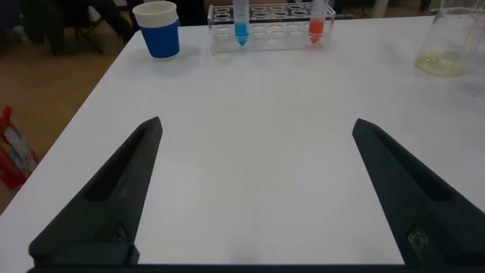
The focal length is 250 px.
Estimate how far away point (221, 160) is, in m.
0.29
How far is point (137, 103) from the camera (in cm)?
37.6
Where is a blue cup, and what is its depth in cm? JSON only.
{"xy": [162, 46], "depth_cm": 45.5}
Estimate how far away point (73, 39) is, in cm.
230.9
